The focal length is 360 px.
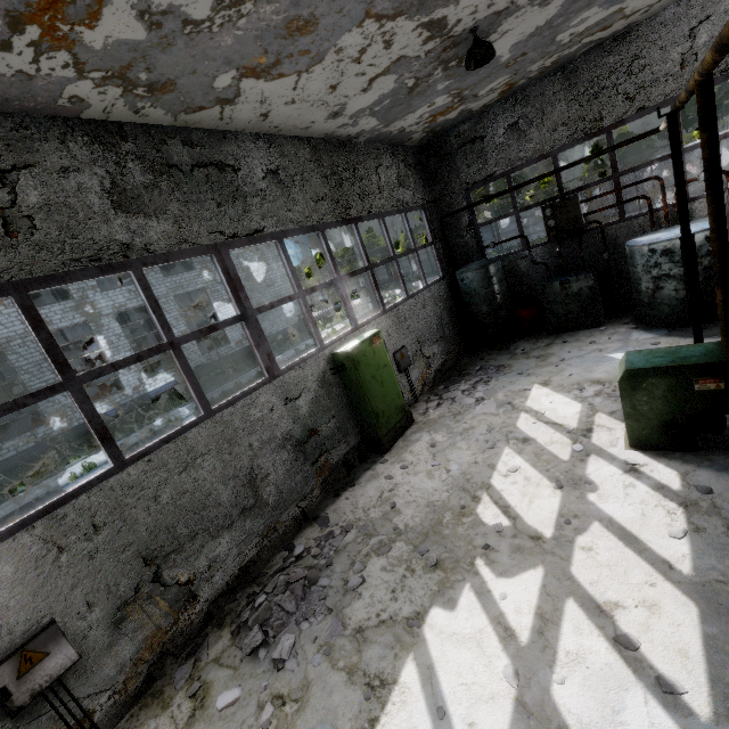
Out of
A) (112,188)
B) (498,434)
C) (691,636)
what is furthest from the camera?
(498,434)

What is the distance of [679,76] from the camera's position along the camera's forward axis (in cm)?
848

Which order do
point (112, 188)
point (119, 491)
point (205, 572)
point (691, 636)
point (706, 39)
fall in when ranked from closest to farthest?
point (691, 636) < point (119, 491) < point (112, 188) < point (205, 572) < point (706, 39)

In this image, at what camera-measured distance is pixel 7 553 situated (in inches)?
148

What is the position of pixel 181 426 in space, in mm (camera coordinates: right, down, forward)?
(-2649, 899, 5281)

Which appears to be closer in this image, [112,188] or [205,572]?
[112,188]

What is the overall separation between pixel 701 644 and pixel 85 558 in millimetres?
6248

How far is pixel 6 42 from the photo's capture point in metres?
3.35

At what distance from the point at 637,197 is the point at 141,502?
41.8 feet

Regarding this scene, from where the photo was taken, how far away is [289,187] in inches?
291

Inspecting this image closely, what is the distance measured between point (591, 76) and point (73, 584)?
1433 cm

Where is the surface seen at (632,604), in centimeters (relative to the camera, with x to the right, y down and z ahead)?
(265, 237, 361)

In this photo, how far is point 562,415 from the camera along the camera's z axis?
7082 mm

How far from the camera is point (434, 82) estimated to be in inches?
299

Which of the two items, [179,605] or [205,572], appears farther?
[205,572]

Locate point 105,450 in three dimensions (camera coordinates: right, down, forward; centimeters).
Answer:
(-323, 107, 454)

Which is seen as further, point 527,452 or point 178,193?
point 527,452

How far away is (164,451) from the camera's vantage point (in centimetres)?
503

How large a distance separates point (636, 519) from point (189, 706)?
571cm

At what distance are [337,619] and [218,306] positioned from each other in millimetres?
30699

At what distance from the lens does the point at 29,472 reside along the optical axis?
18.2m

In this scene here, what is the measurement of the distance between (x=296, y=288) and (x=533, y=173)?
44380mm

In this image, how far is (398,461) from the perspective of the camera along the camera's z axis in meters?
7.56
